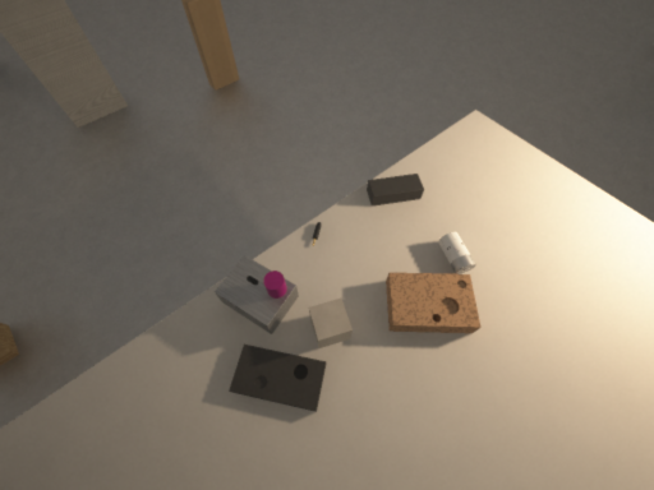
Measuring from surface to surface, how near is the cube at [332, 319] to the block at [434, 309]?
5.9 cm
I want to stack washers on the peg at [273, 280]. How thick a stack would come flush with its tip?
3.3 cm
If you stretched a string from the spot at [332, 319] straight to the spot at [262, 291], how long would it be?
10.8 cm
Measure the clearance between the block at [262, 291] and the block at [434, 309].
13.7 cm
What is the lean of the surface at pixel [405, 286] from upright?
90°
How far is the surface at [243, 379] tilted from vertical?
90°
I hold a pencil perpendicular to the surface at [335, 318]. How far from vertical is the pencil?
0°
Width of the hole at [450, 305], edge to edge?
2.6 cm
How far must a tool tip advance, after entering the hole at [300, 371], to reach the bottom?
1.1 cm
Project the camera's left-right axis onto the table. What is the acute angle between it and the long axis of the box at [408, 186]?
10°
